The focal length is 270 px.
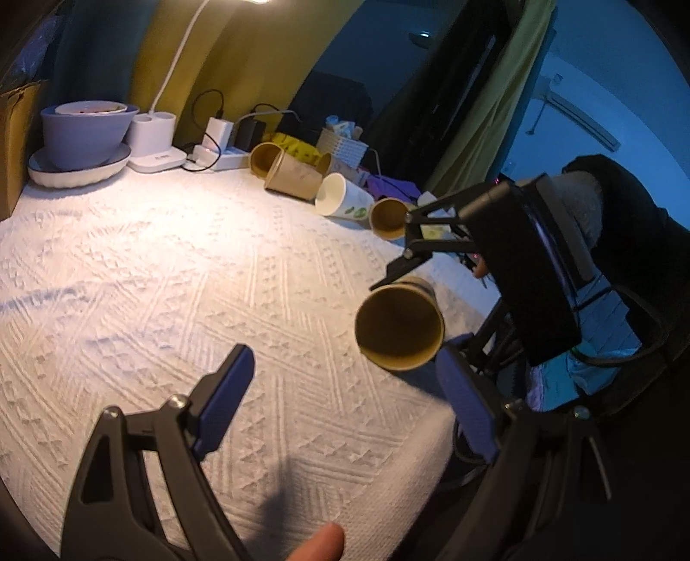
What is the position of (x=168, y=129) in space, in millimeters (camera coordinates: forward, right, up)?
(310, -285, 246)

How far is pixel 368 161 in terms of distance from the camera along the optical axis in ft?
4.04

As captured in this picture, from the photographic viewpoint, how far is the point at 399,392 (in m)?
0.20

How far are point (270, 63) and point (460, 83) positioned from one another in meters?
1.10

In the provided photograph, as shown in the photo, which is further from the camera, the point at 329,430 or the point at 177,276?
the point at 177,276

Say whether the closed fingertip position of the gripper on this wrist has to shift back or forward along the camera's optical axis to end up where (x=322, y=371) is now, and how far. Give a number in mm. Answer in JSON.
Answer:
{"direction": "forward", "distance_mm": 55}

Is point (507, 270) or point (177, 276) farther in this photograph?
point (177, 276)

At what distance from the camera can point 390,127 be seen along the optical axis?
1.18 metres

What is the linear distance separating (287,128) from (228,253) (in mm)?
488

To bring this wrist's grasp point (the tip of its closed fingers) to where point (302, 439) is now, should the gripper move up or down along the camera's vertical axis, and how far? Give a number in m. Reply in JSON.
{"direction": "down", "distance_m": 0.059}

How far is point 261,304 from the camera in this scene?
210mm

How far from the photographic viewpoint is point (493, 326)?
0.573ft

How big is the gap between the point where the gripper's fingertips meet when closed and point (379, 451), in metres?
0.08

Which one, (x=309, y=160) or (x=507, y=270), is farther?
(x=309, y=160)

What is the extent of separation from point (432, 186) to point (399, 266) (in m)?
1.15

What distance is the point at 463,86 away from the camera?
96.5cm

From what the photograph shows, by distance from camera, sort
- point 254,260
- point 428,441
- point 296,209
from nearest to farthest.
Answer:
point 428,441 < point 254,260 < point 296,209

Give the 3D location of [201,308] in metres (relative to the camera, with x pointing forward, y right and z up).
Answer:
(0.175, -0.105, -0.021)

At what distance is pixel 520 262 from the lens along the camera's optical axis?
93 millimetres

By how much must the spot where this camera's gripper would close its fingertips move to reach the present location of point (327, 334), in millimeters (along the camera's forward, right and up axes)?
(88, -13, -10)

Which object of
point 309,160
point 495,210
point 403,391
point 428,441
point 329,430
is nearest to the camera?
point 495,210

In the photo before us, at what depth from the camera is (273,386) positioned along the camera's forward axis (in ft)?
0.51

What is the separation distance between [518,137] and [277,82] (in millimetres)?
2299

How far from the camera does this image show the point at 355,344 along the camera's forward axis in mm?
225

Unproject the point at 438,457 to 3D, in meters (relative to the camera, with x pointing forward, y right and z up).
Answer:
(0.157, 0.072, -0.133)

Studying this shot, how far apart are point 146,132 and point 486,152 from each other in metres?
1.40

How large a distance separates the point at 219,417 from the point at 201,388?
0.040ft
